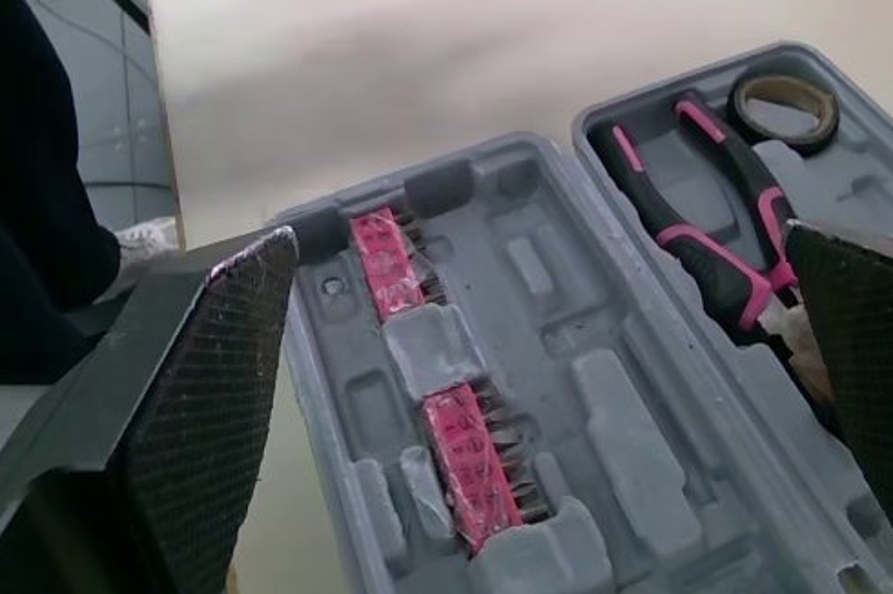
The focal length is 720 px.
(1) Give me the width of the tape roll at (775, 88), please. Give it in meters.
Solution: 0.046 m.
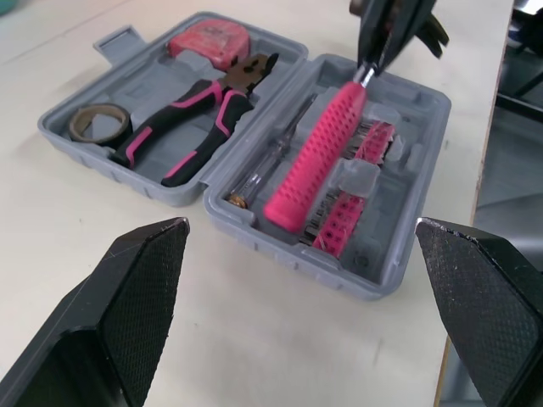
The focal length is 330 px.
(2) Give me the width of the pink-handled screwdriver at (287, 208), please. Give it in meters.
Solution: 0.023 m.
